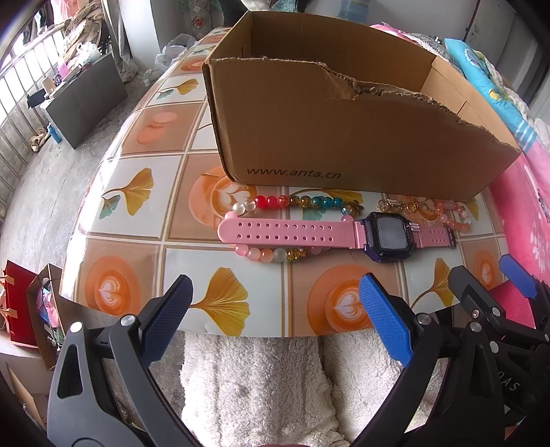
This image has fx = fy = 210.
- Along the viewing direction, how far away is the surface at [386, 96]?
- 3.6 inches.
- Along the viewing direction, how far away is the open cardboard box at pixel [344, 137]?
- 5.0 inches.
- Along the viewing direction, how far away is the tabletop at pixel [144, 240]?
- 6.0 inches.
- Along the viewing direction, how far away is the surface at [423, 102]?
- 3.5 inches.
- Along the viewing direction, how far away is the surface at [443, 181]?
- 6.3 inches.
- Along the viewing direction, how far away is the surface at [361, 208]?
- 7.1 inches.
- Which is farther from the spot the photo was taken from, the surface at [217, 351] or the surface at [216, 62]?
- The surface at [217, 351].
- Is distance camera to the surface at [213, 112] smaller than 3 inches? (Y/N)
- N.
